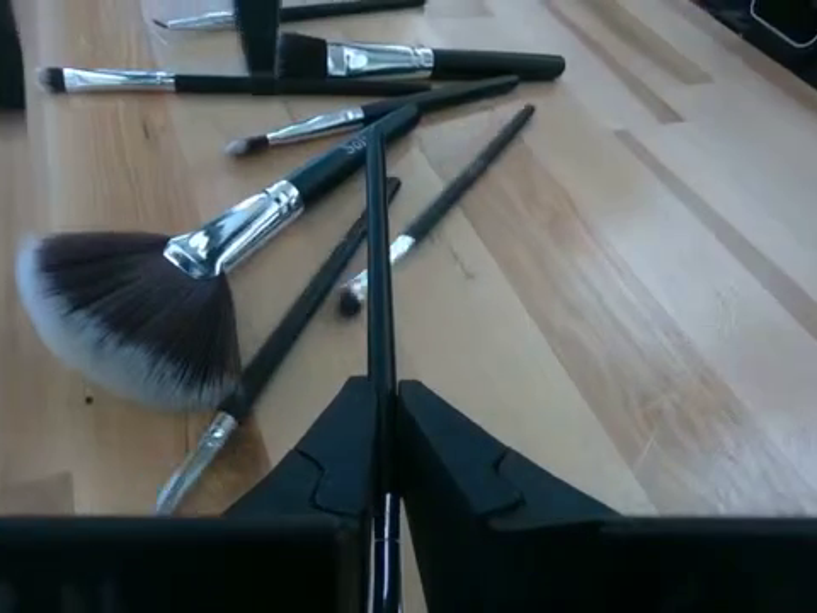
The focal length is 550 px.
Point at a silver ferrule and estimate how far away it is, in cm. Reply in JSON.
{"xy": [206, 252], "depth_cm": 15.7}
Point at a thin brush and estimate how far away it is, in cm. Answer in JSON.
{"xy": [354, 290], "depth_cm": 16.4}
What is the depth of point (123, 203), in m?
0.177
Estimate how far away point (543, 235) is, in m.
0.193
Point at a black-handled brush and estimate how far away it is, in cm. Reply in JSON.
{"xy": [448, 96], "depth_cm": 22.9}
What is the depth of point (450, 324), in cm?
16.4
